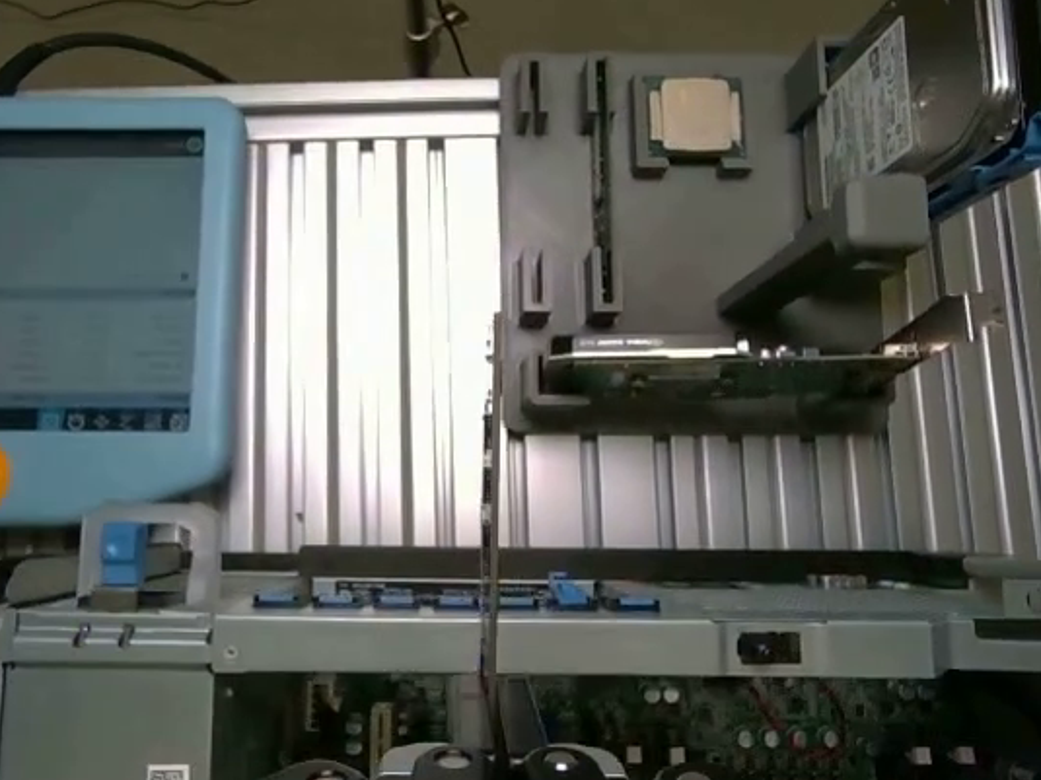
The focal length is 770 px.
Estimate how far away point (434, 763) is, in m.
0.11
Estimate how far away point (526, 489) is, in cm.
41.4
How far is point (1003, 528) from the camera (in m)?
0.41
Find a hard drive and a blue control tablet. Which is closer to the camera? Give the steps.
Hard drive: pixel (921, 102), depth ≈ 31.6 cm
Blue control tablet: pixel (26, 263), depth ≈ 39.8 cm
Depths: 31.6 < 39.8
Closer: hard drive
